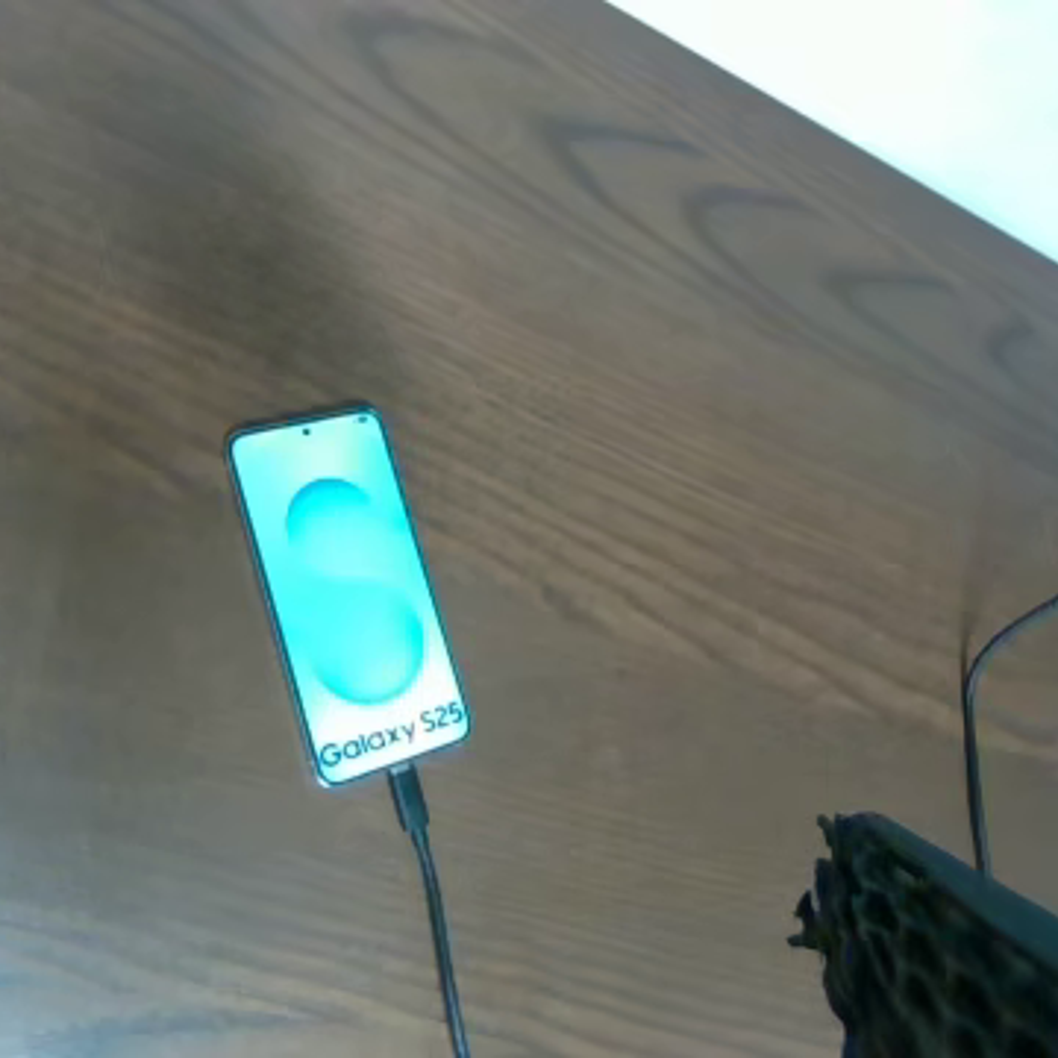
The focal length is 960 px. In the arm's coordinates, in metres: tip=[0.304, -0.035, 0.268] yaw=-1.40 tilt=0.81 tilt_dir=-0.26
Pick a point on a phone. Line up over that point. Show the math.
Phone: at (354, 606)
Where the gripper would land: (73, 803)
Gap right in the image ≈ 0.102 m
Gap up in the image ≈ 0.077 m
Image right, in the arm's axes = (cos(yaw), sin(yaw)) = (cos(-1.40), sin(-1.40)) = (0.170, -0.985)
Image up, in the arm's axes = (-sin(yaw), cos(yaw)) = (0.985, 0.170)
Move = gap right * image right + gap up * image up = 0.102 * (0.170, -0.985) + 0.077 * (0.985, 0.170) = (0.093, -0.087) m
New position = tip + move = (0.304, -0.035) + (0.093, -0.087) = (0.397, -0.122) m
Distance to move = sqrt(0.093^2 + (-0.087)^2) = 0.127 m
Lined up before moving (within 0.02 m)? 0.127 >= 0.02, so no
